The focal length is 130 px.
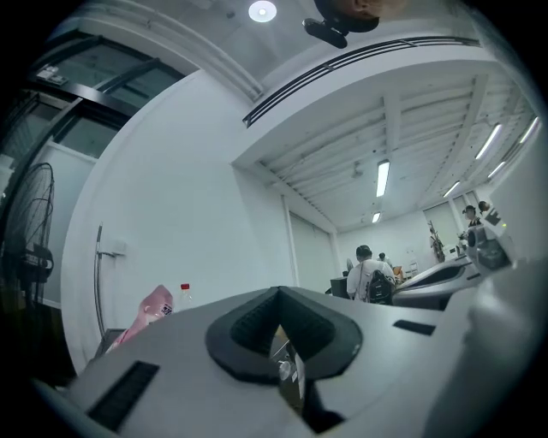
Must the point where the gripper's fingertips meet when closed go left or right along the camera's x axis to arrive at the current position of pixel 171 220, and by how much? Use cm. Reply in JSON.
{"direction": "left", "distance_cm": 75.1}

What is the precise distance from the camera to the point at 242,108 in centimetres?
214.6

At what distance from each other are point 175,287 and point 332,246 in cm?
504.5

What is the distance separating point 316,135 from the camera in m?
1.446

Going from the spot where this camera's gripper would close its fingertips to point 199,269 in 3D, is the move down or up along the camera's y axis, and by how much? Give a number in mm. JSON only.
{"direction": "down", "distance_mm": 320}

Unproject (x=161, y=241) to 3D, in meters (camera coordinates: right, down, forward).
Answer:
(-0.757, 0.144, 0.693)

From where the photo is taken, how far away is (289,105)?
1.053 m

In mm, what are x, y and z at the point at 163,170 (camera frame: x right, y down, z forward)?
(-884, -392, 796)

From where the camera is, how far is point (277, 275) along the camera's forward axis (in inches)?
60.94

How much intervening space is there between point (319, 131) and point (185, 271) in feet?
6.571

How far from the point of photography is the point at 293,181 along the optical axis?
89.87 inches

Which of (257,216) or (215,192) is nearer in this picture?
(215,192)

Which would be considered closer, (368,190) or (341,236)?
(368,190)

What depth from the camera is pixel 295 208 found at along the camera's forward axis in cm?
269.7

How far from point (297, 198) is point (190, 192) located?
2018mm

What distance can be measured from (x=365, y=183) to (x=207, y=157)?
115.75 inches

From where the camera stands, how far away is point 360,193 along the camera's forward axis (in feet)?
9.202

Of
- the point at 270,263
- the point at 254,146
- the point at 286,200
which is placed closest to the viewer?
the point at 254,146

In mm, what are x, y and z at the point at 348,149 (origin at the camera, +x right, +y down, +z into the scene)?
(1084, -1054, 1626)

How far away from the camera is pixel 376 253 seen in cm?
419.8

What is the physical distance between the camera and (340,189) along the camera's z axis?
2602 millimetres

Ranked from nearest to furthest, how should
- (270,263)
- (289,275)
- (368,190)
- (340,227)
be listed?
(270,263), (289,275), (368,190), (340,227)

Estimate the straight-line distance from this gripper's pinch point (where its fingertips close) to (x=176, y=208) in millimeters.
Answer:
1056

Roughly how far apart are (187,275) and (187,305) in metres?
0.513

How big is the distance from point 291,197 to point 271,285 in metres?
1.596

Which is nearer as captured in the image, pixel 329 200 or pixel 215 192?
pixel 215 192

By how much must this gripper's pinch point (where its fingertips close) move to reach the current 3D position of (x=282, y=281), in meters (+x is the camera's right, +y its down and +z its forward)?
(0.085, 0.746, 1.460)
